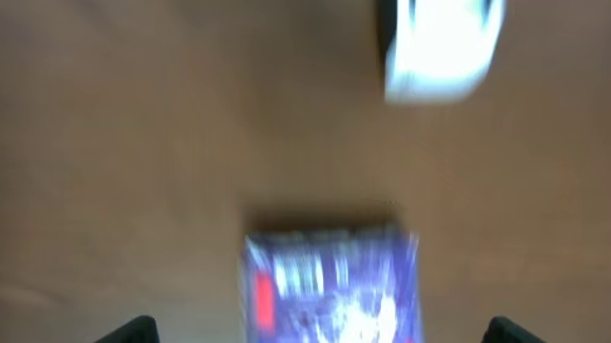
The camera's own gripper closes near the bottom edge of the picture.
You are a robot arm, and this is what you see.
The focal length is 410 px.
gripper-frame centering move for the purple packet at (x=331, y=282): 1.0 cm right; 11.1 cm down
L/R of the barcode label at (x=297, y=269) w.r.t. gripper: left
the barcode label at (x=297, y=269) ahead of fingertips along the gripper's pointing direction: 16.6 cm
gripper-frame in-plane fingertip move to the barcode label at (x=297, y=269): 1.4 cm left; 10.2 cm down
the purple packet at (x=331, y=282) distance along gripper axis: 16.3 cm
